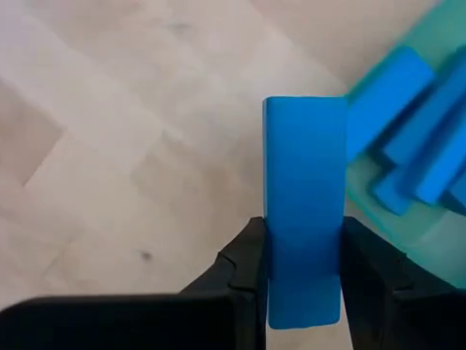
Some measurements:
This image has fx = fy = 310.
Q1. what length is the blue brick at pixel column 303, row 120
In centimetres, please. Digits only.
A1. 6.8

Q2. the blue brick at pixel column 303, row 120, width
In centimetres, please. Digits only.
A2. 2.2

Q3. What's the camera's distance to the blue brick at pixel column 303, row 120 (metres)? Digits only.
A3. 0.085

